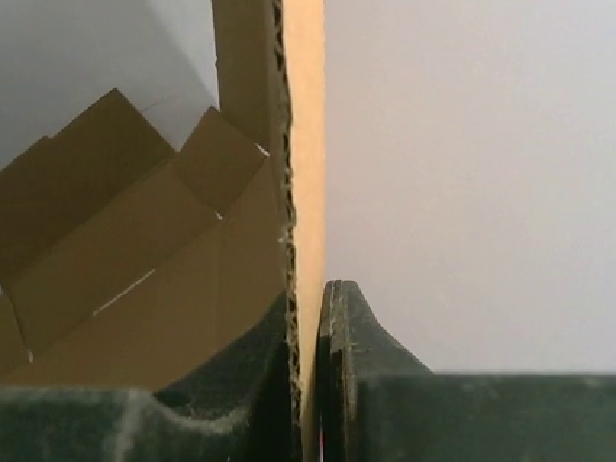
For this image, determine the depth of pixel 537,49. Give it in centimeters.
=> The depth is 35 centimeters.
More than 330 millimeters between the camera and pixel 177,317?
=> yes
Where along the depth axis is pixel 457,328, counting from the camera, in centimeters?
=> Roughly 35 centimeters.
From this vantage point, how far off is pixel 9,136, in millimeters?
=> 463 millimeters, roughly.
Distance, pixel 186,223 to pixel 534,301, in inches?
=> Somewhere around 10 inches.
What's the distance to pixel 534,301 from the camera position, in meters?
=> Roughly 0.34 meters from the viewpoint.
